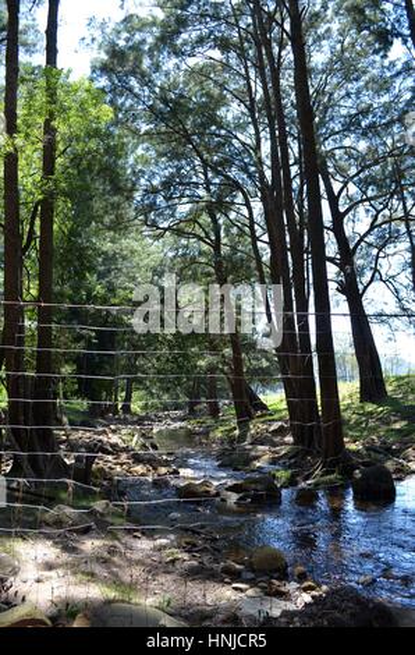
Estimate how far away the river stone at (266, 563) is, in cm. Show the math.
Endpoints: (250, 561), (287, 561)
Real size ≈ 30.5 cm
Size in pixels = 287 − 250 = 37 px
Focal length ≈ 630 px
Depth = focal length × real size / size in pixels = 630 × 30.5 / 37 = 519.3 cm
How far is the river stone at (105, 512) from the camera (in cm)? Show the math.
Endpoints: (91, 505), (124, 516)
Real size ≈ 37.6 cm
Size in pixels = √((124 − 91)² + (516 − 505)²) = 35 px
Depth = focal length × real size / size in pixels = 630 × 37.6 / 35 = 676.8 cm
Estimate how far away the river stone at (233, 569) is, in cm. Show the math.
Endpoints: (220, 565), (243, 571)
Real size ≈ 19.0 cm
Size in pixels = √((243 − 220)² + (571 − 565)²) = 24 px
Depth = focal length × real size / size in pixels = 630 × 19.0 / 24 = 498.8 cm
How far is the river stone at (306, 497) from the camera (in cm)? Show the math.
Endpoints: (295, 497), (318, 497)
Real size ≈ 30.6 cm
Size in pixels = 318 − 295 = 23 px
Depth = focal length × real size / size in pixels = 630 × 30.6 / 23 = 838.2 cm
